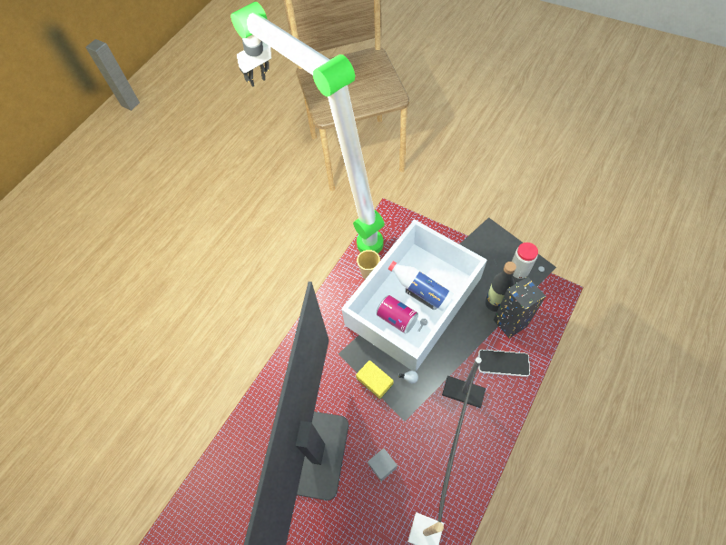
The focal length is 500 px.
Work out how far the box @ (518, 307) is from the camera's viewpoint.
4.4 ft.
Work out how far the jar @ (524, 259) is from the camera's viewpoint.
4.9 ft.
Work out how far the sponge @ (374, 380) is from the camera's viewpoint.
4.6 ft.
